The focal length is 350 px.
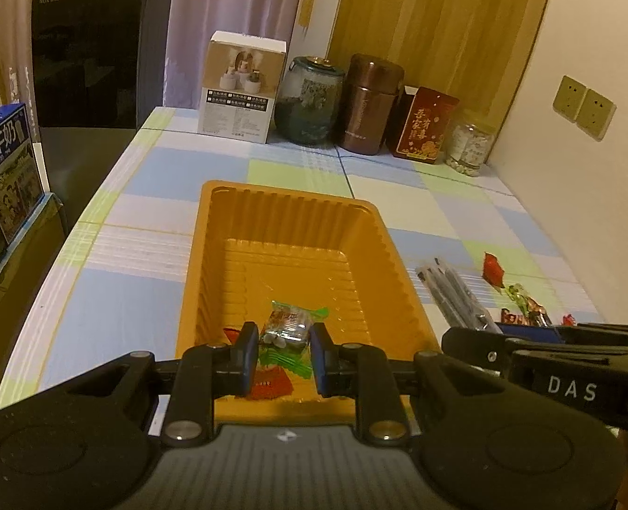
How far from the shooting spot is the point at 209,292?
0.302 metres

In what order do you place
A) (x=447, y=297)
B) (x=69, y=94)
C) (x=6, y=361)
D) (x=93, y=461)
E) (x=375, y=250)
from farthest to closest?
(x=69, y=94)
(x=6, y=361)
(x=375, y=250)
(x=447, y=297)
(x=93, y=461)

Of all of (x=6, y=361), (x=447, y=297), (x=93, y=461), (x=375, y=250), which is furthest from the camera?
(x=6, y=361)

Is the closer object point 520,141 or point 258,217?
point 258,217

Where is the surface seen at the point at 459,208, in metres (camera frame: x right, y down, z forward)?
(0.283, -0.087, 0.634)

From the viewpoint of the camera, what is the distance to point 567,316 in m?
0.442

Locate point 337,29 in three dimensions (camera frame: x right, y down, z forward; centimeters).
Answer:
(5.7, -46.0, 61.0)

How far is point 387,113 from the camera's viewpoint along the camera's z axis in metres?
0.664

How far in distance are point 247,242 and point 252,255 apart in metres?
0.022

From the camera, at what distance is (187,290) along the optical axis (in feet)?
0.861

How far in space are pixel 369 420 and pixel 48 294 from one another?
35.5 cm

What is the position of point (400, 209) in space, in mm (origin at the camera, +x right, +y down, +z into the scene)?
(145, -75, 574)

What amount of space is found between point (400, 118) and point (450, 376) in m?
0.700

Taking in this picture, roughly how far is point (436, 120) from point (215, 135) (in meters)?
0.456

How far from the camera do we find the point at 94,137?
74.2 cm

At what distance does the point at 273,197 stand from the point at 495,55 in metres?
0.700

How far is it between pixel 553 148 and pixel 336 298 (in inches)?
25.61

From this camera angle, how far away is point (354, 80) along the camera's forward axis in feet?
2.049

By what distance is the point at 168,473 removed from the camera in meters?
0.046

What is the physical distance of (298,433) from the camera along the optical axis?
61 millimetres

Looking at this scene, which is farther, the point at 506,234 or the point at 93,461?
the point at 506,234

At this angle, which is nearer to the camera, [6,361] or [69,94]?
[6,361]

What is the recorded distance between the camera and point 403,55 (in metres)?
0.661
